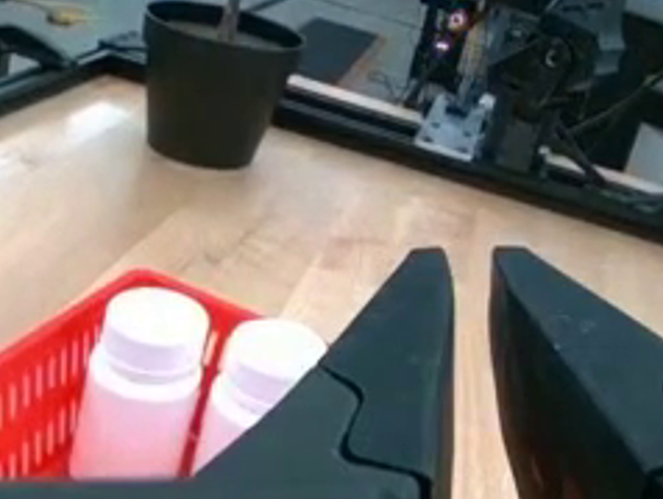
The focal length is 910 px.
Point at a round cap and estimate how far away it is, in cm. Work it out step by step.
Location: (154, 330)
Edges: (101, 333), (207, 333)
Apparent size = 207 - 101 = 106 px
True size: about 3.5 cm
Depth = focal length * true size / apparent size = 910 * 3.5 / 106 = 30.0 cm
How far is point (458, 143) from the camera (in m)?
0.80
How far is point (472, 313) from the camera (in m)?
0.55
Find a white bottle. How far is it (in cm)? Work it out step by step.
Location: (140, 388)
Edges: (88, 377), (195, 398)
Apparent size = sqrt((195 - 88)^2 + (398 - 377)^2) = 109 px
True size: about 3.6 cm
Depth = focal length * true size / apparent size = 910 * 3.6 / 109 = 30.1 cm
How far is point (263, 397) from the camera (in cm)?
30.4
